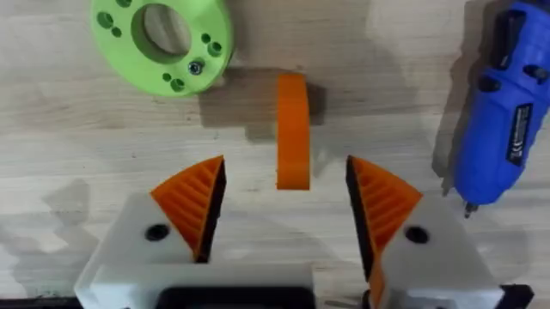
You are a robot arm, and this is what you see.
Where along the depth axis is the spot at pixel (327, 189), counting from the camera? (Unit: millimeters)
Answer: 298 mm
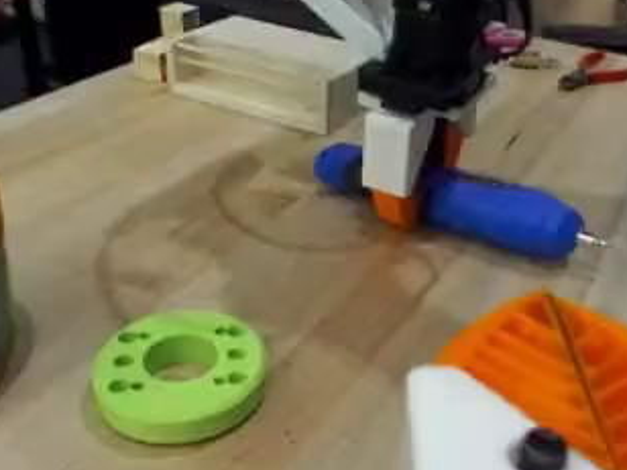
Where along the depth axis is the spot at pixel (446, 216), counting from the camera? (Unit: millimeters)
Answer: 518 mm
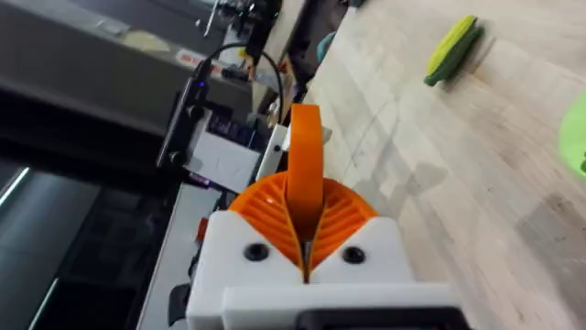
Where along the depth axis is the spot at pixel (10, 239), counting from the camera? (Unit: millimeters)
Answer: 2826 mm
